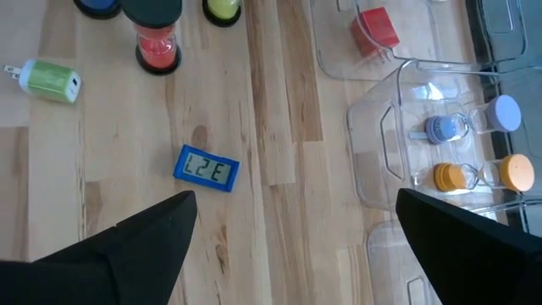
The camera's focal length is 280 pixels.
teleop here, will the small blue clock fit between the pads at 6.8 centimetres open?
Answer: yes
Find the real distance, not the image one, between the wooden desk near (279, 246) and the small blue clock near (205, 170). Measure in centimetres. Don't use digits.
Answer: twelve centimetres
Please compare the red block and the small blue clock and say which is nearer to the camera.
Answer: the small blue clock
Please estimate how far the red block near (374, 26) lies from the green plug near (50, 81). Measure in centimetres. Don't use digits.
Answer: thirty-seven centimetres
